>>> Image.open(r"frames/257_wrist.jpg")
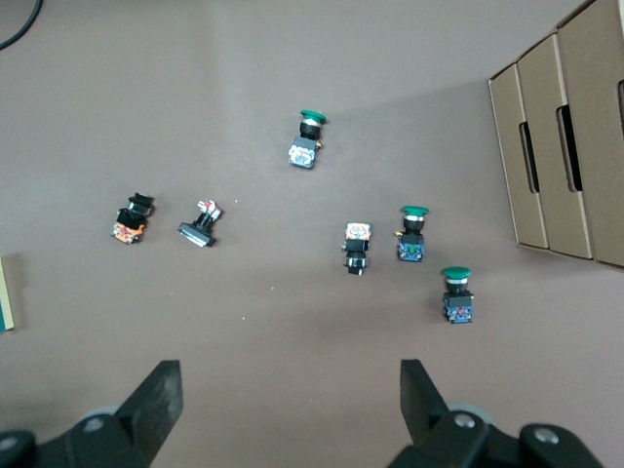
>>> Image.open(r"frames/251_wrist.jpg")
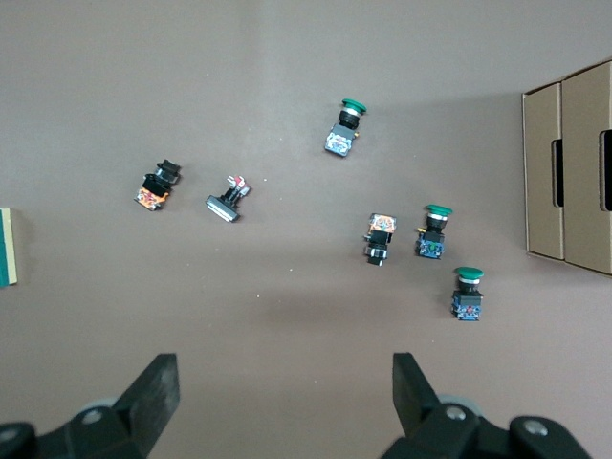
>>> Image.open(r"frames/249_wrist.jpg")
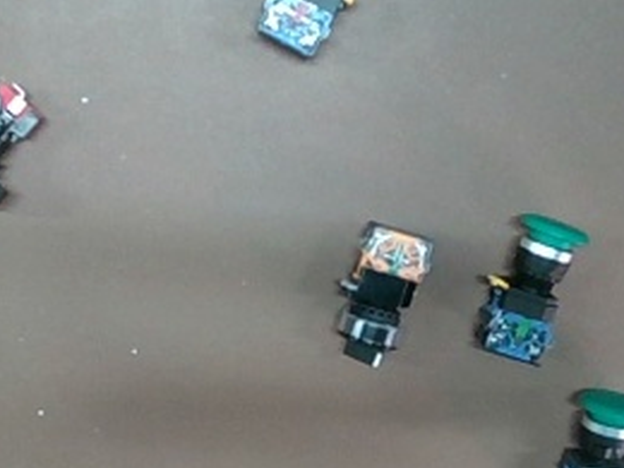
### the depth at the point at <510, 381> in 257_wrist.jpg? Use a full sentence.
From the look of it, the point at <510, 381> in 257_wrist.jpg is 56.9 centimeters from the camera.

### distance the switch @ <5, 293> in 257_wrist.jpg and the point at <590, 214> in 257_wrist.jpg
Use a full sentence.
The straight-line distance between the switch @ <5, 293> in 257_wrist.jpg and the point at <590, 214> in 257_wrist.jpg is 82.6 centimeters.

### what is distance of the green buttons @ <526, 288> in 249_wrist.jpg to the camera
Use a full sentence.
The camera sees the green buttons @ <526, 288> in 249_wrist.jpg at a depth of 52.5 centimeters.

